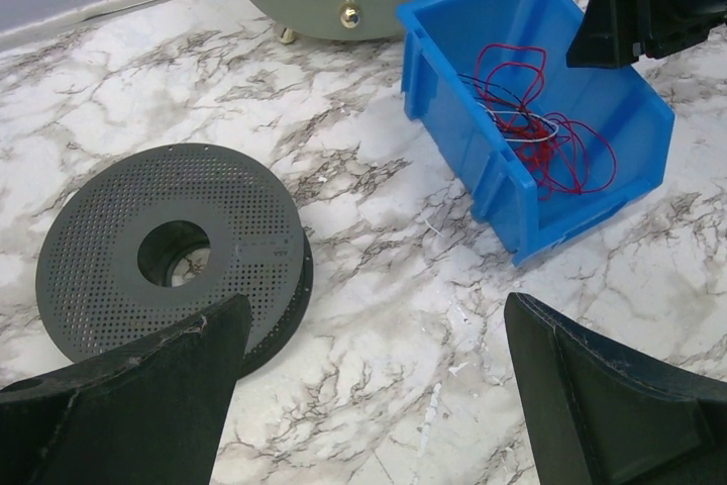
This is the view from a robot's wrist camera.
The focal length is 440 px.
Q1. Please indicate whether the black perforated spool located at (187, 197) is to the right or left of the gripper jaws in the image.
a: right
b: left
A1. b: left

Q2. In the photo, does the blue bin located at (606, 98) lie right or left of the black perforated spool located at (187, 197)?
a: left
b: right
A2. b: right

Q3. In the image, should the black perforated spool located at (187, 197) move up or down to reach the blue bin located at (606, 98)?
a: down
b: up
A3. b: up

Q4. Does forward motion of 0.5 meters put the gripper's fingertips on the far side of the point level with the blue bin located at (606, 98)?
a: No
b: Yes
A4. b: Yes

